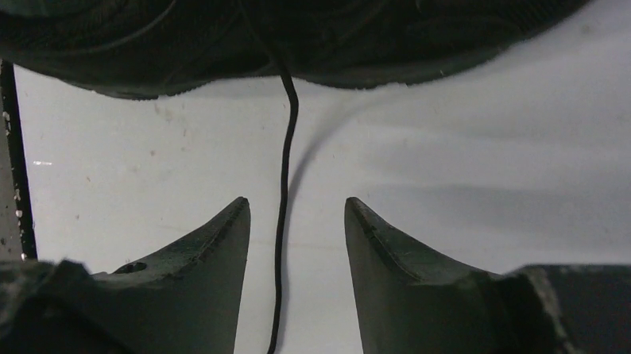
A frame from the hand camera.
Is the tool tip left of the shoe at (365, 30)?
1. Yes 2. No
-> 1
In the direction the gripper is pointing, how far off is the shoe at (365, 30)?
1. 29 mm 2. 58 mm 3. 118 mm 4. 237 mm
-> 1
